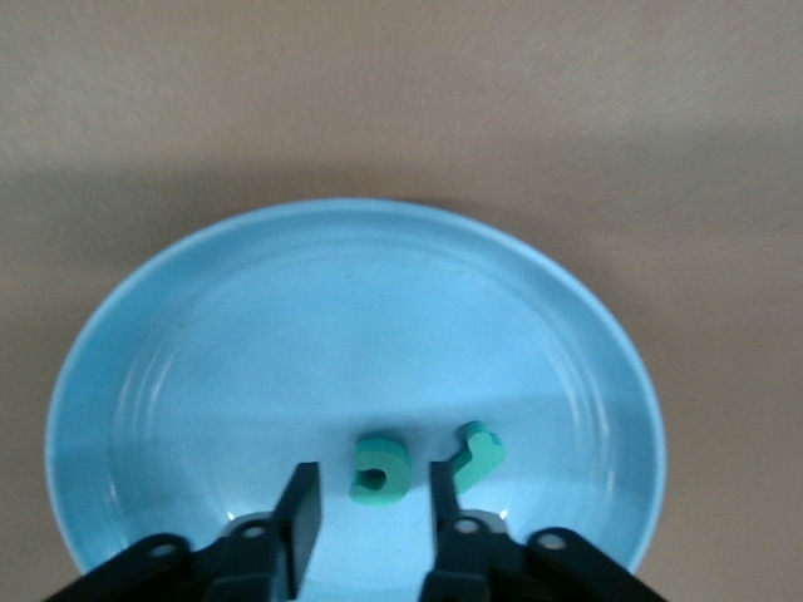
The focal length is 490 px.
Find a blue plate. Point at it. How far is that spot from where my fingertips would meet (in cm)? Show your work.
Where the fingertips would meet: pixel (374, 490), depth ≈ 16.4 cm
Blue plate: pixel (251, 326), depth ≈ 15.9 cm
Ahead = object depth − fingertip depth = 15.9 − 16.4 = -0.5 cm
Right of the fingertips ≈ -4.0 cm
Down from the fingertips ≈ -5.6 cm
Total distance = √(ahead² + right² + down²) = √((-0.5)² + (-4.0)² + (-5.6)²) = 6.9 cm
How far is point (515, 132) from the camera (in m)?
0.146
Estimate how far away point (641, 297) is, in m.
0.164
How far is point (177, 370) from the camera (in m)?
0.163
